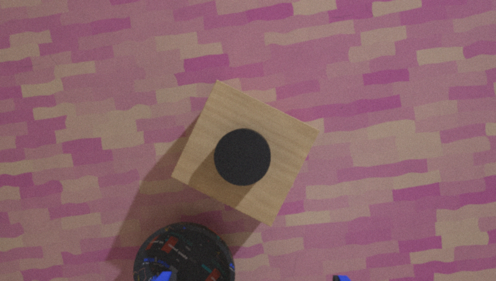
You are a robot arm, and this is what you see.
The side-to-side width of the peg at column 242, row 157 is 5.1 centimetres.
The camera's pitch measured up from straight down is 6°.
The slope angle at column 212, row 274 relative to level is 1°.
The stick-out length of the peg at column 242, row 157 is 1.9 centimetres.
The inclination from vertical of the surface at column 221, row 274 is 43°.
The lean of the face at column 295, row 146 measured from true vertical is 90°.
